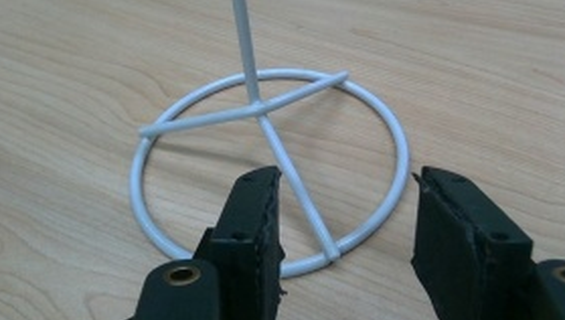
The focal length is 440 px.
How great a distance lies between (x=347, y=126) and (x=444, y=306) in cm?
15.2

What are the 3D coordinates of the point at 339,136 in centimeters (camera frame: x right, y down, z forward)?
(2.9, -1.2, 22.5)

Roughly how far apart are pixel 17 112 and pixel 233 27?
0.472 feet

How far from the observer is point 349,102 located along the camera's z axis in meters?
0.242

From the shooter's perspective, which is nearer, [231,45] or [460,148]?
[460,148]

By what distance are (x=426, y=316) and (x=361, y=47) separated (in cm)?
17.6

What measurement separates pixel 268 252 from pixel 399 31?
0.241 meters

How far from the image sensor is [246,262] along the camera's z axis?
0.241 feet

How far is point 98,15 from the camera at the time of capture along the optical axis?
34.1 cm

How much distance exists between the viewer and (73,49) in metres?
0.311

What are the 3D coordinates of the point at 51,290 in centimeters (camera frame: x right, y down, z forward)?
(-9.4, 5.3, 18.3)

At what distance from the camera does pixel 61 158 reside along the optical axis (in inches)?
9.32

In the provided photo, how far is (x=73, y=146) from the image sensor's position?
24.2cm

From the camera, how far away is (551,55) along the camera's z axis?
0.253 meters

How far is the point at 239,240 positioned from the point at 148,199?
146 millimetres

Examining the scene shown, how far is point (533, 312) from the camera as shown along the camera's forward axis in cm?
6.5

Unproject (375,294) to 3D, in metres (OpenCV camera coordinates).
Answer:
(0.036, 0.052, 0.165)

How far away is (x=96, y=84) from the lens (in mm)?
280

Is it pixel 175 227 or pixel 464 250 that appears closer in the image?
pixel 464 250

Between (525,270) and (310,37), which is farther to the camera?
(310,37)

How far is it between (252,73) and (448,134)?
0.103m

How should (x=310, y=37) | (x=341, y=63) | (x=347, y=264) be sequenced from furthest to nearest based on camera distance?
(x=310, y=37) > (x=341, y=63) > (x=347, y=264)

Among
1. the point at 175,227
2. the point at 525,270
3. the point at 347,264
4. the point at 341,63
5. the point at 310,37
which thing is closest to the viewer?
the point at 525,270
